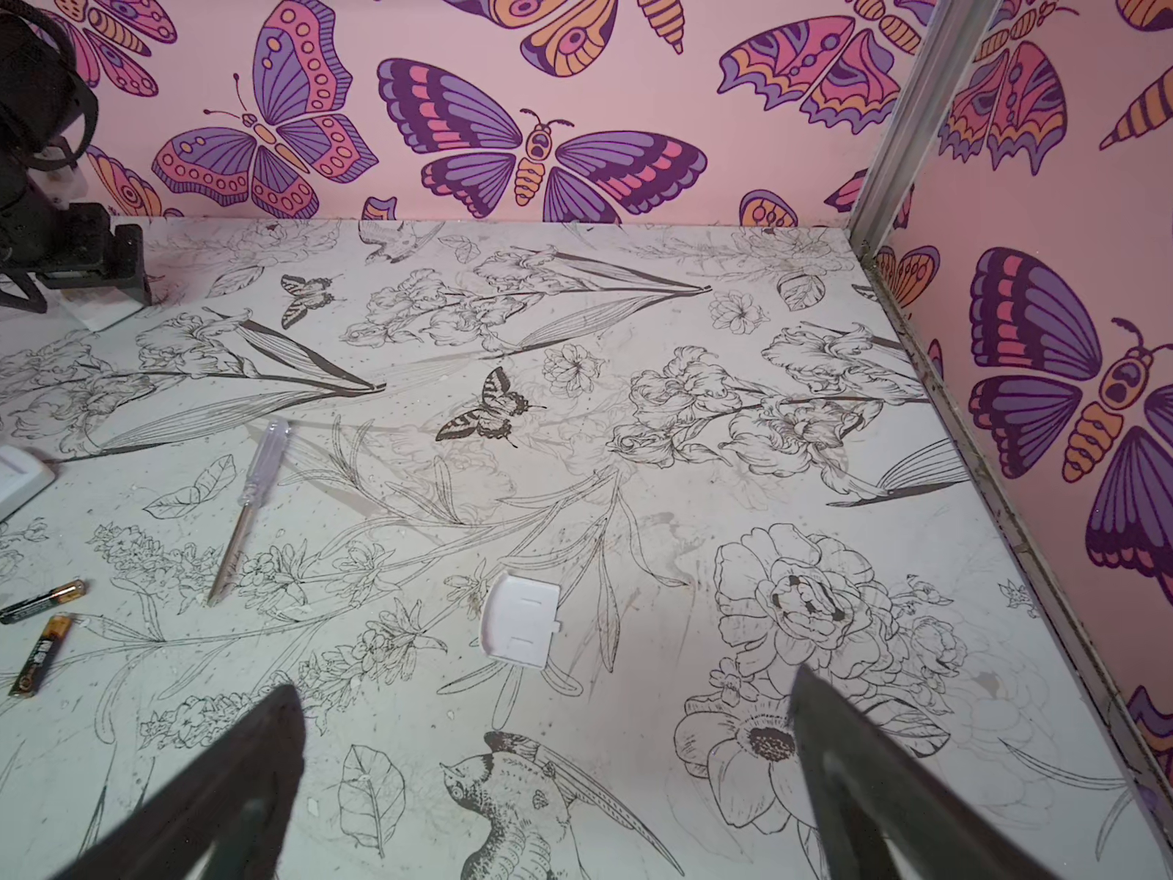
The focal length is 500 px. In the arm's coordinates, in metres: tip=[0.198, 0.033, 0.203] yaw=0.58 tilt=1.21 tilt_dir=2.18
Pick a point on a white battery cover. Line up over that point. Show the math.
White battery cover: at (520, 620)
Going straight down, the gripper lands at: (567, 835)
Error right in the image ≈ -0.025 m
Error up in the image ≈ 0.098 m
Image right, in the arm's axes = (cos(yaw), sin(yaw)) = (cos(0.58), sin(0.58)) = (0.836, 0.548)
Image up, in the arm's axes = (-sin(yaw), cos(yaw)) = (-0.548, 0.836)
Move = error right * image right + error up * image up = -0.025 * (0.836, 0.548) + 0.098 * (-0.548, 0.836) = (-0.075, 0.068) m
New position = tip + move = (0.198, 0.033) + (-0.075, 0.068) = (0.123, 0.101) m
Distance to move = sqrt((-0.075)^2 + 0.068^2) = 0.101 m
Lined up before moving (within 0.02 m)? 0.101 >= 0.02, so no
